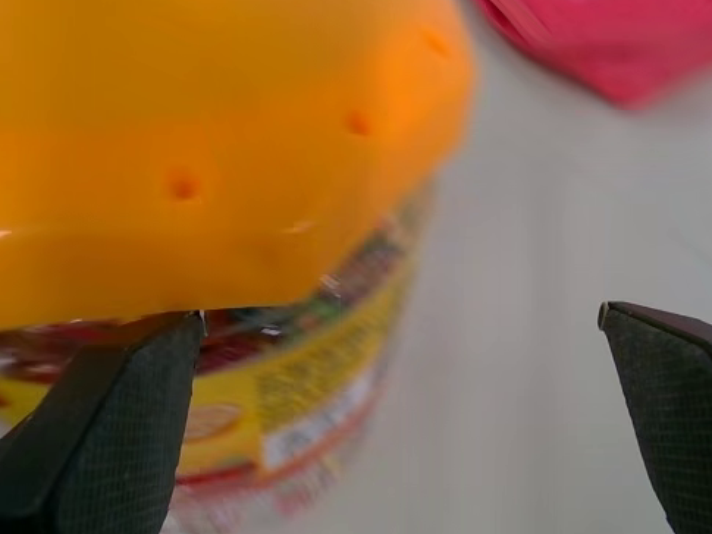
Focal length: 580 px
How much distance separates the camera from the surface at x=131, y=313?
Roughly 8.5 centimeters.

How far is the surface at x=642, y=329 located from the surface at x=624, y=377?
Roughly 1.1 centimeters.

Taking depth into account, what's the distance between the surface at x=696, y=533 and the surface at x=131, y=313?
Roughly 8.3 centimeters.

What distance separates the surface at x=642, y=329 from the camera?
Roughly 8.9 centimeters.

